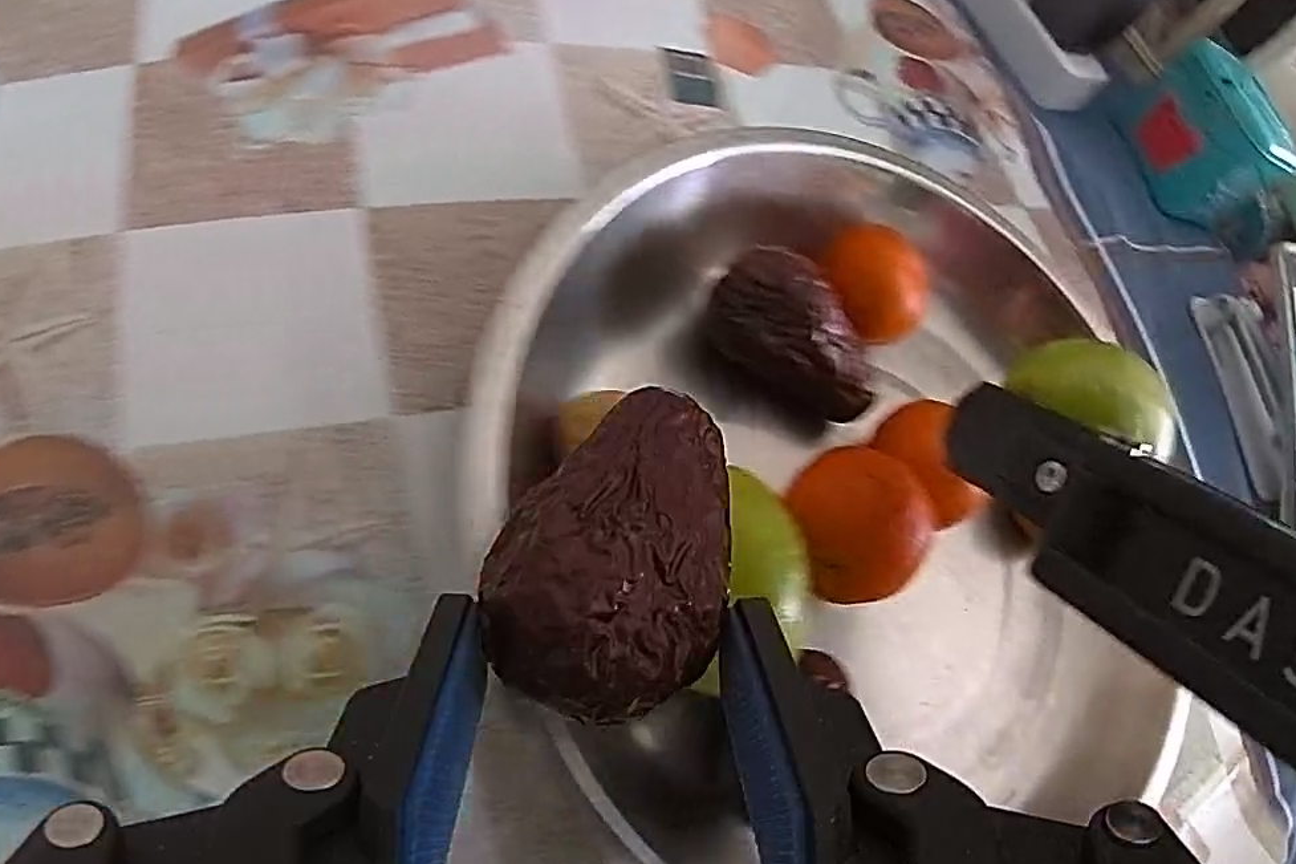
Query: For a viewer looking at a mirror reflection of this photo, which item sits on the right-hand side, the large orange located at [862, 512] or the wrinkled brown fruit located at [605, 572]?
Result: the wrinkled brown fruit
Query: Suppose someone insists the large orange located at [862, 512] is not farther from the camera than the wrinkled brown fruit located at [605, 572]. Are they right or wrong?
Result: wrong
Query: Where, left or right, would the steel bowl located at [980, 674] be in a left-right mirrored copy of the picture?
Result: left
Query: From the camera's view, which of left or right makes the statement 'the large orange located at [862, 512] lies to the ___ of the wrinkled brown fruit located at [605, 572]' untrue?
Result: left
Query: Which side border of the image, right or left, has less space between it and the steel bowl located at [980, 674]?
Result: right
